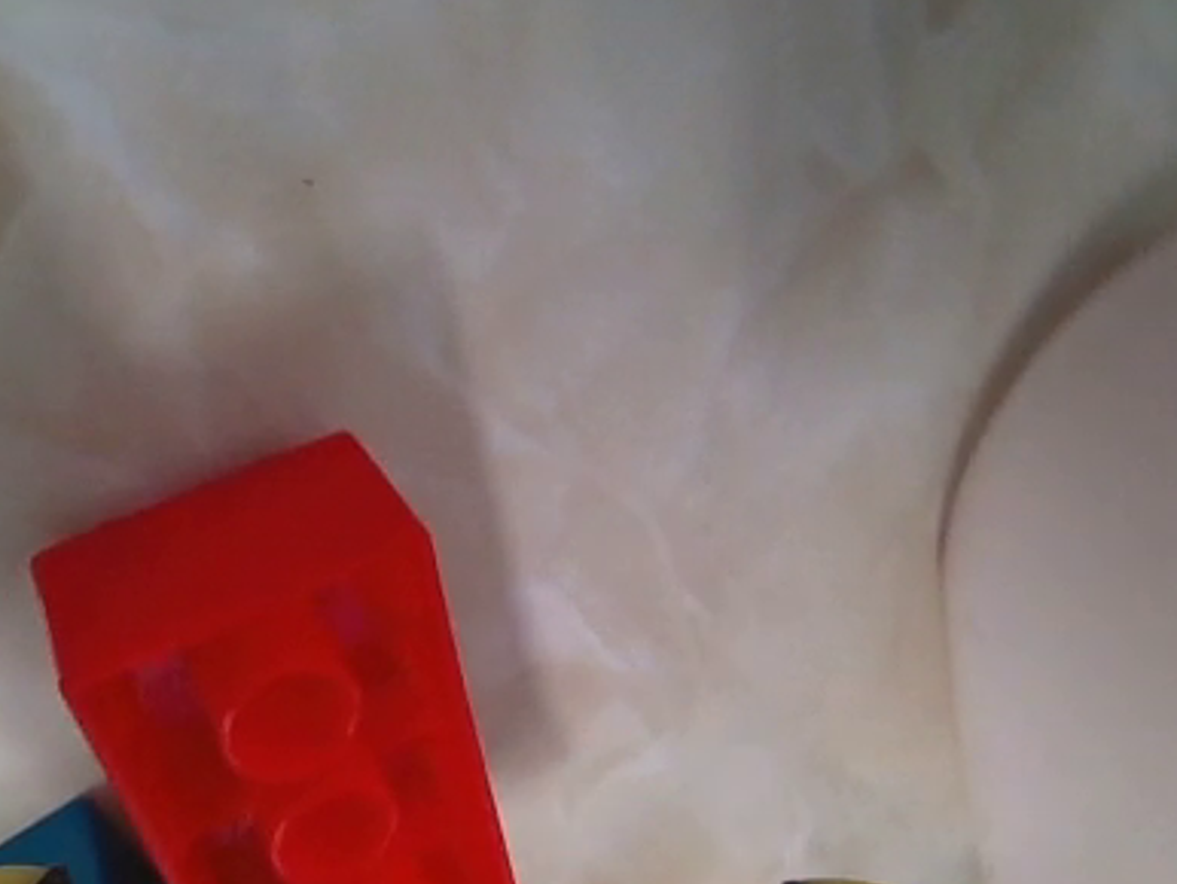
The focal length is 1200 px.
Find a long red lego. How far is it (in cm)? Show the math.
Location: (285, 742)
Endpoints: (138, 831), (460, 670)
Size in pixels = √((460 − 138)² + (831 − 670)²) = 360 px
True size ≈ 3.1 cm
Depth = focal length × true size / size in pixels = 1200 × 3.1 / 360 = 10.3 cm
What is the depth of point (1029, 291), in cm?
14.7
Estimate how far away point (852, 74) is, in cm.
12.1
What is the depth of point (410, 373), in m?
0.118
